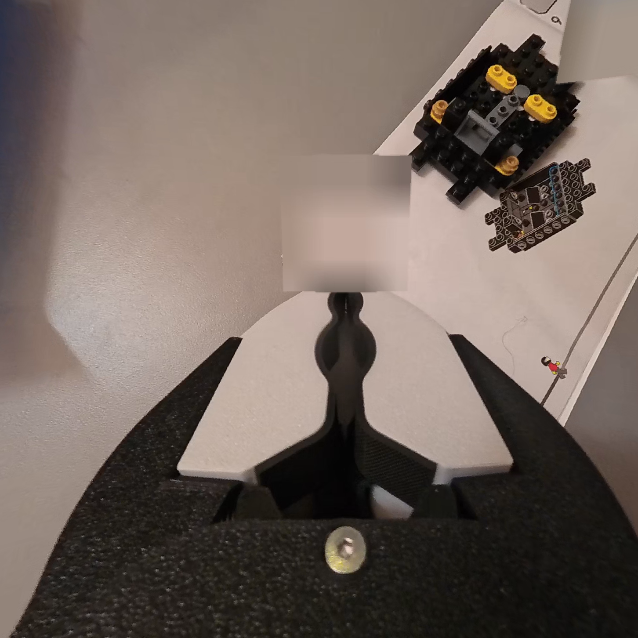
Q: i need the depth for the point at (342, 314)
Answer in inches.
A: 4.8 inches
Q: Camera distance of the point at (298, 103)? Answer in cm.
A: 16.8 centimeters
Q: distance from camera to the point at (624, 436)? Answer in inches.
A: 5.2 inches
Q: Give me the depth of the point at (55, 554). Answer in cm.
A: 5.8 centimeters
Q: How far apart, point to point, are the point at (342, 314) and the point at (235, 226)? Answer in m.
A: 0.067 meters
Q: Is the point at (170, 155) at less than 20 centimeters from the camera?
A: yes
